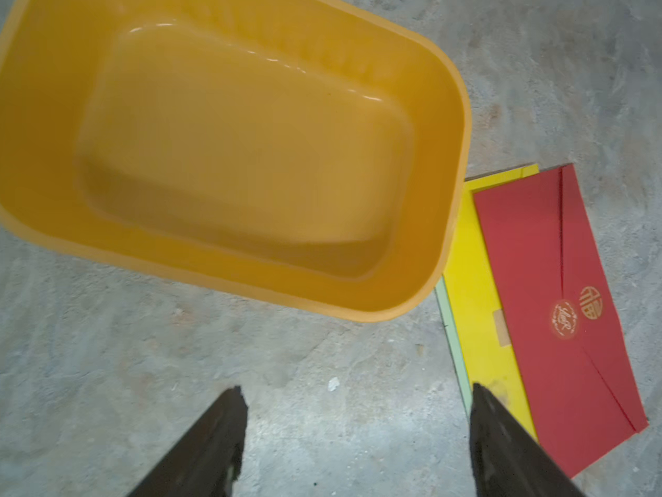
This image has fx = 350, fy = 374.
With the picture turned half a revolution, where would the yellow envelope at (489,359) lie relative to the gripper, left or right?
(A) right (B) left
(B)
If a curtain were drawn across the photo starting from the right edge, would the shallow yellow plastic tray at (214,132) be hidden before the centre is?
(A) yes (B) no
(B)
